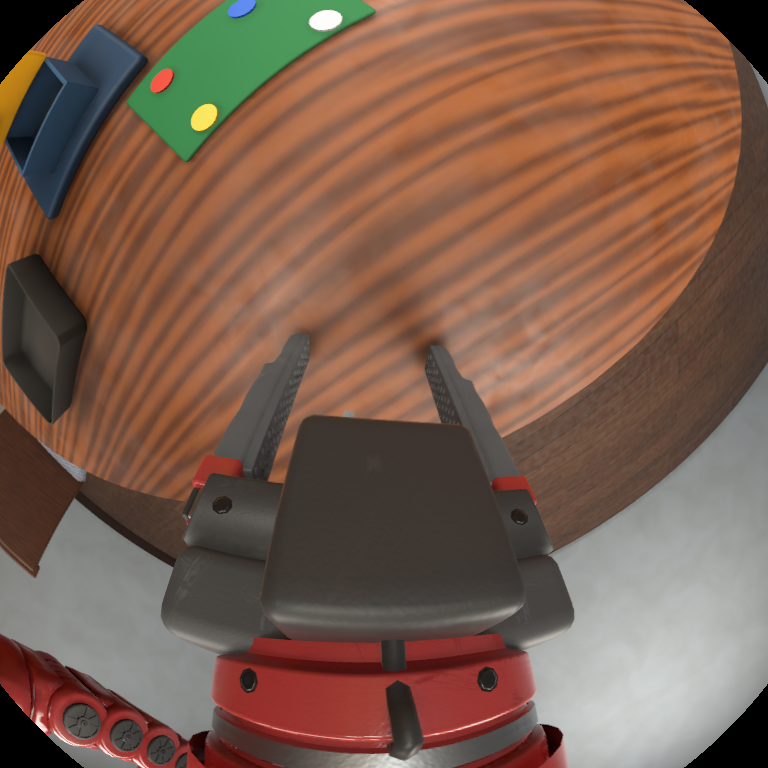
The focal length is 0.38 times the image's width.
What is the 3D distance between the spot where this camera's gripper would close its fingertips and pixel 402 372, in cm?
2.4

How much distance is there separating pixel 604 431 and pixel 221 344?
70.88 inches

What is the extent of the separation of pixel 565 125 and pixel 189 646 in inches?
143.30

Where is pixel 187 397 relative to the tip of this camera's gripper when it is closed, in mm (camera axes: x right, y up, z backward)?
(-132, -28, -11)

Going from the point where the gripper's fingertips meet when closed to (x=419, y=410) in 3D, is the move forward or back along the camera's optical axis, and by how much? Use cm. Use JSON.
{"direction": "forward", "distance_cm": 2.4}

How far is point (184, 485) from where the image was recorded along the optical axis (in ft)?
0.763

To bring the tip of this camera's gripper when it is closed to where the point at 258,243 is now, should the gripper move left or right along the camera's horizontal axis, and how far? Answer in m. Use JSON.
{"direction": "left", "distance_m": 0.056}

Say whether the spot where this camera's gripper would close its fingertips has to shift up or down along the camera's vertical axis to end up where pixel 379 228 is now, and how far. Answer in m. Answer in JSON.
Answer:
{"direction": "up", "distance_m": 0.058}

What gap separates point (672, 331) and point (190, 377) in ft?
6.102

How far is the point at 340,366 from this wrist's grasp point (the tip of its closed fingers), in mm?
19

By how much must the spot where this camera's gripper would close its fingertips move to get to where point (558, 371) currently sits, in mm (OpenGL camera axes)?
(131, -10, -13)

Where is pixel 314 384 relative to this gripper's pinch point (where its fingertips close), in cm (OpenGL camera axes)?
(-3.4, -1.9, -1.0)

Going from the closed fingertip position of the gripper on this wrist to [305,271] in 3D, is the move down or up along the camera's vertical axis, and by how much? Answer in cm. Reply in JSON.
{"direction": "up", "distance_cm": 4.0}

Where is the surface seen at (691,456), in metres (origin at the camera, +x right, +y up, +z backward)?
(2.978, -0.702, -1.653)

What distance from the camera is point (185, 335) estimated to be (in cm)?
15.4

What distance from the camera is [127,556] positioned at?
66.48 inches

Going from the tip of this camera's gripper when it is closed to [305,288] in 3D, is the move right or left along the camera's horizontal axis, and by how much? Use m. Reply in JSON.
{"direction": "left", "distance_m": 0.033}

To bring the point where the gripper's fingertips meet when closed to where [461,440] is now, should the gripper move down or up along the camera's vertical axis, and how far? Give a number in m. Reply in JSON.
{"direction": "down", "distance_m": 0.028}

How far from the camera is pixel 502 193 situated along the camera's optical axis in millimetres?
121

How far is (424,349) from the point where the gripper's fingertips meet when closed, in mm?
32
